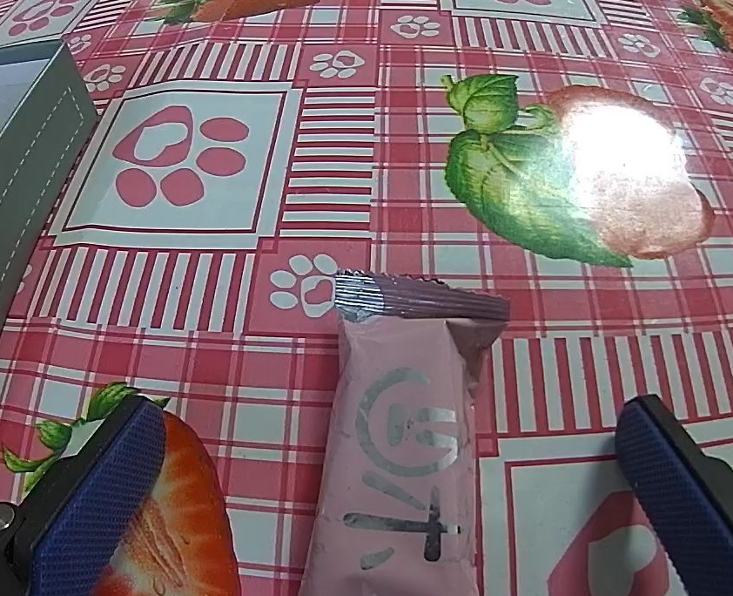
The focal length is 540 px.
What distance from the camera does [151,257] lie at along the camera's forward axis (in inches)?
5.33

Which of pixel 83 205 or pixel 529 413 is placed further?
pixel 83 205

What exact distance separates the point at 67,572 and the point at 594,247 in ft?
0.45

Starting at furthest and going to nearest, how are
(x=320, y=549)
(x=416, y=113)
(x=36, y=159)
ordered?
(x=416, y=113) > (x=36, y=159) > (x=320, y=549)

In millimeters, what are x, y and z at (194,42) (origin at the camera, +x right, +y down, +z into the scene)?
(-69, -99, 186)

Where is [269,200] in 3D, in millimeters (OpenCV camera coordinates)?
(-27, -26, 144)

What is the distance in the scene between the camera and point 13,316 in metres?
0.13

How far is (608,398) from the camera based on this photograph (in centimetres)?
11.2

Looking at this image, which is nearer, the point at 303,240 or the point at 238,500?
the point at 238,500

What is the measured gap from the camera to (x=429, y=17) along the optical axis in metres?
0.19

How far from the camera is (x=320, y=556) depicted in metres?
0.09

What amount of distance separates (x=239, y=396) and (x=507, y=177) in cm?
9.3

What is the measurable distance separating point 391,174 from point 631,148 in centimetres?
7.9

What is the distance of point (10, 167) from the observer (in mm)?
120

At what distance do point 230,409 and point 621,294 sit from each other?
0.10 metres

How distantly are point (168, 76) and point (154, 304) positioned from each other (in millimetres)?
98

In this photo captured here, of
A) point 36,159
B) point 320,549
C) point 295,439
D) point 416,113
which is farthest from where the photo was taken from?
point 416,113

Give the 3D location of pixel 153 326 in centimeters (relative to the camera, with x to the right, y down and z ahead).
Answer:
(-5.3, 0.8, 12.5)

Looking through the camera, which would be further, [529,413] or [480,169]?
[480,169]

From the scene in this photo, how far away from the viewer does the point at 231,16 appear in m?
0.20

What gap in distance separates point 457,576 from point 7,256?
0.444 ft

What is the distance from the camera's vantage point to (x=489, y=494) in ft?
0.34

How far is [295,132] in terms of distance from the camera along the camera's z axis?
15.8 centimetres
